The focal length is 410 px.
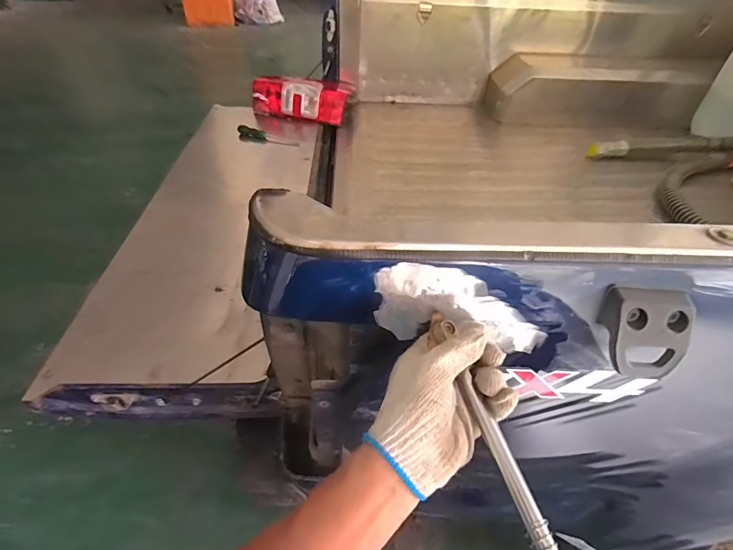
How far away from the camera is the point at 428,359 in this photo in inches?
12.70

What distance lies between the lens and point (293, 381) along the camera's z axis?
72.0 cm

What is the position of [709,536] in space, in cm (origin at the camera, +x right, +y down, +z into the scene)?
(60.0, 45.6, 73.4)

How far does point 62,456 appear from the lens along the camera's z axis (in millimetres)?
1425

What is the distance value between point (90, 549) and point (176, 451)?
0.347 meters

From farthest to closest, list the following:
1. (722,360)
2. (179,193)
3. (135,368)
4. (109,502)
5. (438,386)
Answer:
(109,502), (179,193), (135,368), (722,360), (438,386)

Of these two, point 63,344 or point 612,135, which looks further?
point 612,135

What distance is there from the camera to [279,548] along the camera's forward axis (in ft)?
1.018

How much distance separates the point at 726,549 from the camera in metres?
0.890

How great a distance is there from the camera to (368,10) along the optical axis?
4.971 feet

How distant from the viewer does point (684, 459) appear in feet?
1.965

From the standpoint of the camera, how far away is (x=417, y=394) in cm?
30.6

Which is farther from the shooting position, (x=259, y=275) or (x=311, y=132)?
(x=311, y=132)

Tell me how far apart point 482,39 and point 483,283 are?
159.8 centimetres

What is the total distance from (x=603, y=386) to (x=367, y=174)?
1.049m

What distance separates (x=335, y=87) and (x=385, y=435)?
166.7 cm

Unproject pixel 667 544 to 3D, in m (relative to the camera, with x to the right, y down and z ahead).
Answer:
(0.527, 0.471, 0.736)

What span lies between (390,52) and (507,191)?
810 millimetres

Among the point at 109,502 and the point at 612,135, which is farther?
the point at 612,135

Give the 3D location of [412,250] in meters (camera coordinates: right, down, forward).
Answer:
(0.043, -0.023, 0.385)

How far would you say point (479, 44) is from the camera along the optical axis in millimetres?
1636

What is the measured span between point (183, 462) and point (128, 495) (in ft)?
0.624

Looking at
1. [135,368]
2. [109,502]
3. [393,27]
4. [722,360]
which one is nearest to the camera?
[722,360]
